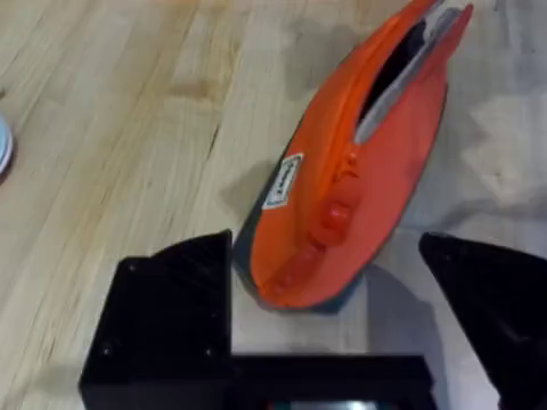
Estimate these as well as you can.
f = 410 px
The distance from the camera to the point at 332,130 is 211 mm.
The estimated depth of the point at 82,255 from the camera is 252 mm.
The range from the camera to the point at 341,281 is 227 mm.
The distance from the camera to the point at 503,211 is 310 mm.
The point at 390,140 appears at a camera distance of 225 mm.
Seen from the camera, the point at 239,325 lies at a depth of 249 mm.
